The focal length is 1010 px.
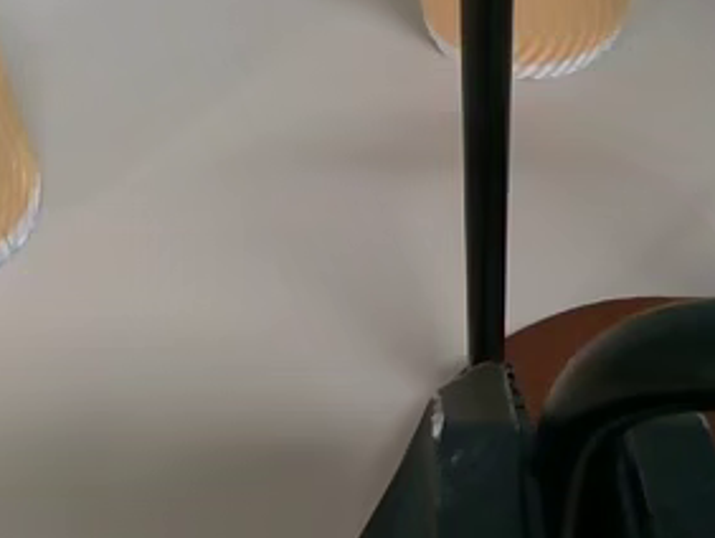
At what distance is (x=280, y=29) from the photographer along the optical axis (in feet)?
0.928

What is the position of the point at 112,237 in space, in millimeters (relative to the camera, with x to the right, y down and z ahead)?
(-58, -7, 244)

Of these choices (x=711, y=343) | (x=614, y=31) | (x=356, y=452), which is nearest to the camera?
(x=711, y=343)

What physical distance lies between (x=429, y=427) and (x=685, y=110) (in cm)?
19.1

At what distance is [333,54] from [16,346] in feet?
0.367

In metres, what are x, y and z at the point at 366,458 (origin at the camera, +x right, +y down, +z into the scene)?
(0.002, 0.037, 0.197)

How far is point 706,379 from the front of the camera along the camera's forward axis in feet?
0.202

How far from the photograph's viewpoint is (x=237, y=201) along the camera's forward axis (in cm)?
24.5

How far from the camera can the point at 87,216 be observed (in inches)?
9.80

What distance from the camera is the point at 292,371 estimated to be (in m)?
0.212

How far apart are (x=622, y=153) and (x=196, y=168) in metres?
0.105

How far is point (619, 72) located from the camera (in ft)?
0.844

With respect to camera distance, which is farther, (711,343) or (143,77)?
(143,77)

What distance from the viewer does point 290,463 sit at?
7.83 inches

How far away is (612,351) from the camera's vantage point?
0.220ft

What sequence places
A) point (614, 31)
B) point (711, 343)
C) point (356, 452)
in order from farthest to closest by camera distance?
1. point (614, 31)
2. point (356, 452)
3. point (711, 343)

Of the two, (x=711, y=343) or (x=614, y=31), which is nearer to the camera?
(x=711, y=343)

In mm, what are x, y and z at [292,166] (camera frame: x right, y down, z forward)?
(-15, -25, 249)

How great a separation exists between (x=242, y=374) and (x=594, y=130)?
10.5 cm

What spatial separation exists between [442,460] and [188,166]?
0.191m

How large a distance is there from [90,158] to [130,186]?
16 mm

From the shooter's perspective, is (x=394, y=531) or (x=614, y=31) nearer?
(x=394, y=531)

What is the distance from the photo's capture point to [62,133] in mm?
268
